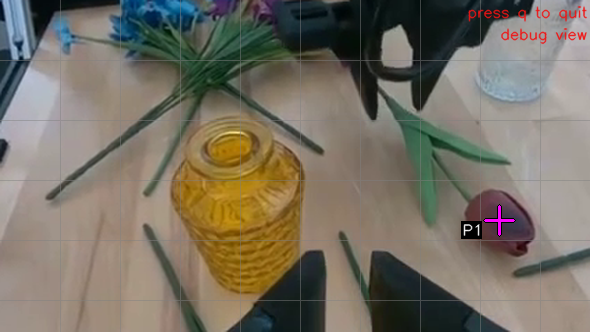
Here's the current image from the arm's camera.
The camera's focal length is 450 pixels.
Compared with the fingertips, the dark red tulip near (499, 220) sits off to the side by 0.11 m to the right.
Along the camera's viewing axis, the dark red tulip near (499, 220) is 0.28 m out.
